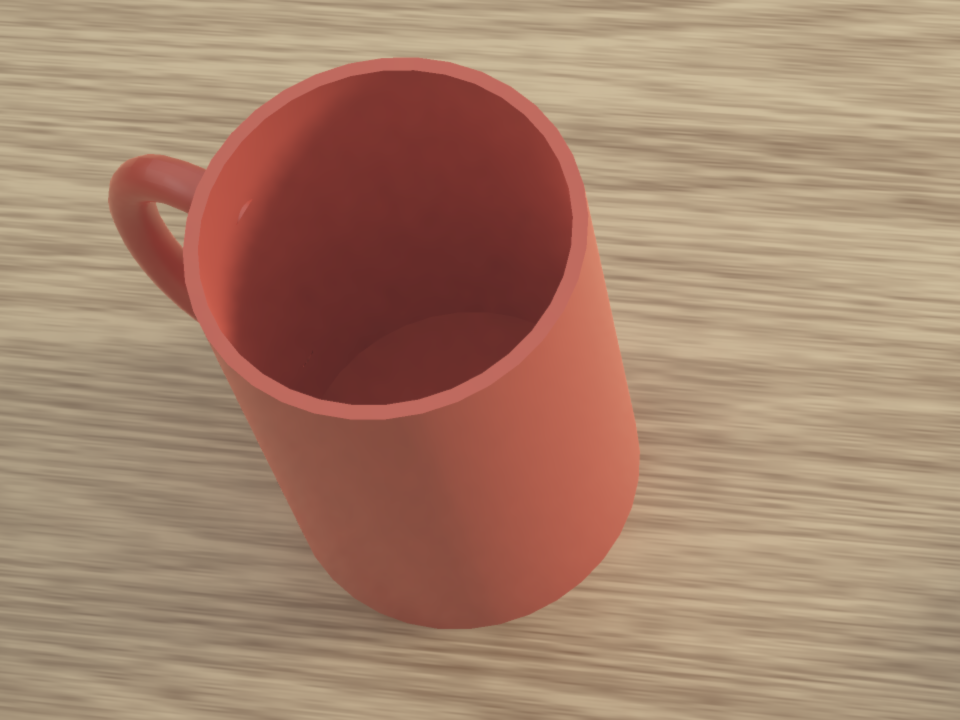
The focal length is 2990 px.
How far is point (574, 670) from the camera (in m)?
0.66
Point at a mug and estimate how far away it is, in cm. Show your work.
Position in the image: (404, 297)
Endpoints: (254, 433), (592, 227)
Span in the image = √((592 − 254)² + (433 − 227)²) = 396 px
Actual span ≈ 8.2 cm
Depth = focal length × actual span ÷ span in the image = 2990 × 8.2 ÷ 396 = 61.9 cm
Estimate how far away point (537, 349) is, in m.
0.57
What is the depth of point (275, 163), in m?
0.61
